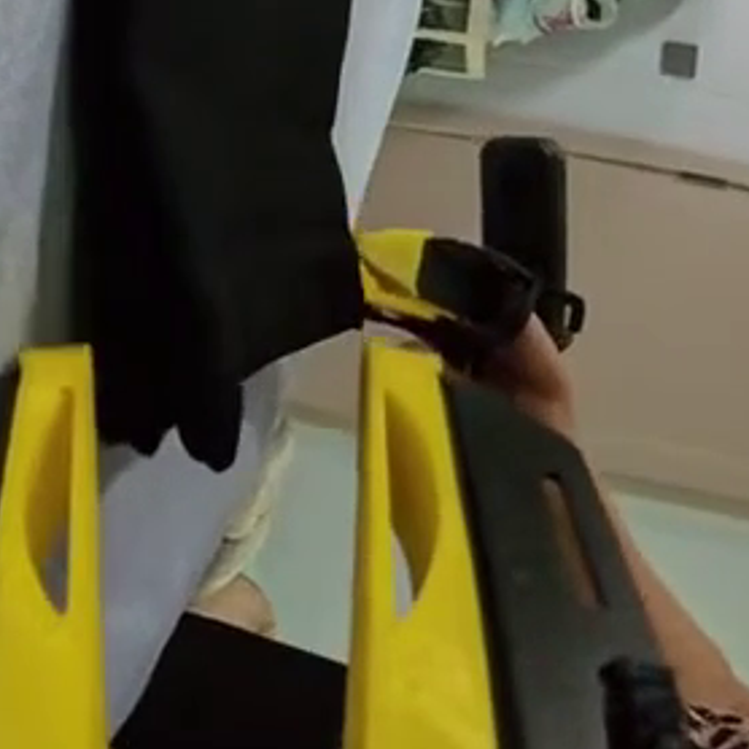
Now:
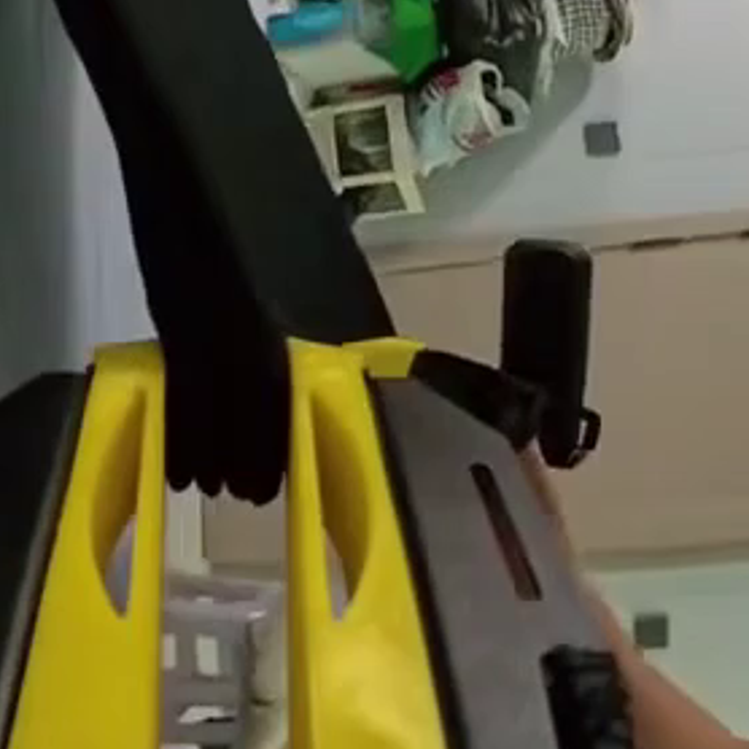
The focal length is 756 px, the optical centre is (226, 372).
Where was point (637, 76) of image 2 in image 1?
[730, 9]
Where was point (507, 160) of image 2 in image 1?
[580, 52]
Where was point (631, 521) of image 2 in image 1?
[603, 434]
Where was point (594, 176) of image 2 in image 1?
[661, 94]
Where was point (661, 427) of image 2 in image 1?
[656, 353]
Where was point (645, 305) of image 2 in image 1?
[670, 236]
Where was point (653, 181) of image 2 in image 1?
[716, 118]
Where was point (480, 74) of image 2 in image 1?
out of view
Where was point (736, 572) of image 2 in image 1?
[686, 512]
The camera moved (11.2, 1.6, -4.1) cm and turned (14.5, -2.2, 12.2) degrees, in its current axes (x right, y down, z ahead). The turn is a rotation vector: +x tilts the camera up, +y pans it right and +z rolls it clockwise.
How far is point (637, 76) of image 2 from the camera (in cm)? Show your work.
Match in image 1: (730, 9)
Lens distortion: too large to triangulate
Depth ~ 251.1 cm
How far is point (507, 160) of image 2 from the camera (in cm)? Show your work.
Match in image 1: (580, 52)
Lens distortion: too large to triangulate
Depth ~ 270.3 cm
